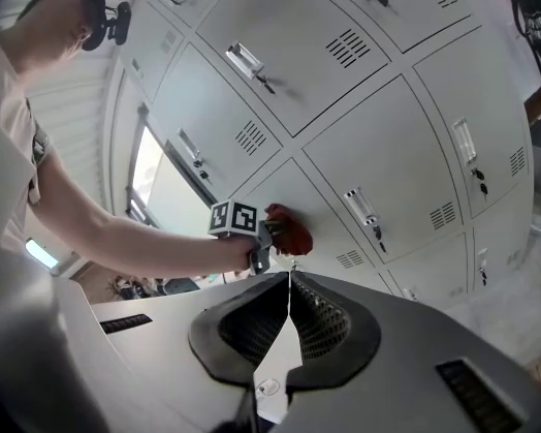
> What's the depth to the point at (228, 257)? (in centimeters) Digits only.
28.2
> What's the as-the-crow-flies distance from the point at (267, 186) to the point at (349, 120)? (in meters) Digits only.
0.243
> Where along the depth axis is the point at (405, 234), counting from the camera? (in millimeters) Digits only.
319
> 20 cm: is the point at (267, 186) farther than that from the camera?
Yes.
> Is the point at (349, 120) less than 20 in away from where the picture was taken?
Yes.
